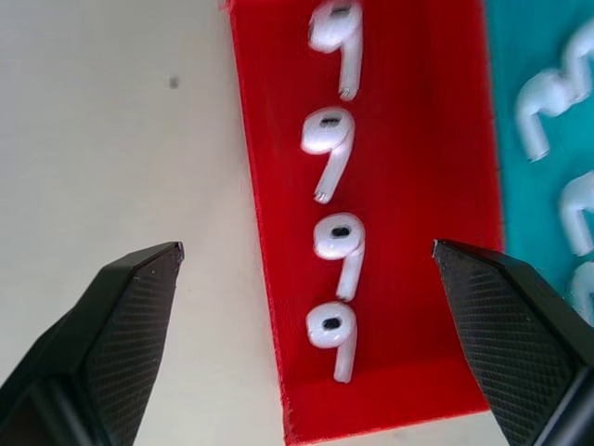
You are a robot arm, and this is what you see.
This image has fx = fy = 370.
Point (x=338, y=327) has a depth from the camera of 14.8 cm.
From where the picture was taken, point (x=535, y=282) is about 6.9 cm away.
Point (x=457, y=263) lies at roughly 9.2 cm from the camera.
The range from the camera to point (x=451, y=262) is 9.5 cm.
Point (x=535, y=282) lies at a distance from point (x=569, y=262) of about 9.8 cm.
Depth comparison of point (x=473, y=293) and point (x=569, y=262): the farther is point (x=569, y=262).
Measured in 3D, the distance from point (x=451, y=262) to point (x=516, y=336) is 2.9 cm.
